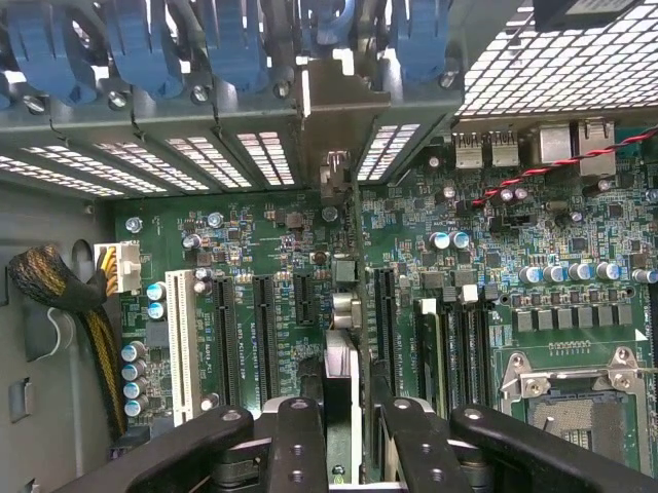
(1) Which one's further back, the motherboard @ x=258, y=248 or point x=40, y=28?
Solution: motherboard @ x=258, y=248
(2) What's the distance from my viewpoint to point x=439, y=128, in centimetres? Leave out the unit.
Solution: 12.3
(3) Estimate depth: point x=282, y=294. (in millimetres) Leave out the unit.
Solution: 208
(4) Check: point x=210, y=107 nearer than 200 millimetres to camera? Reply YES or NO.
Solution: YES
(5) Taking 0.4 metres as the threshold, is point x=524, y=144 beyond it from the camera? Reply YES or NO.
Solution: NO
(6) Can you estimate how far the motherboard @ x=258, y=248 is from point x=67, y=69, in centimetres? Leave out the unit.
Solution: 12.9
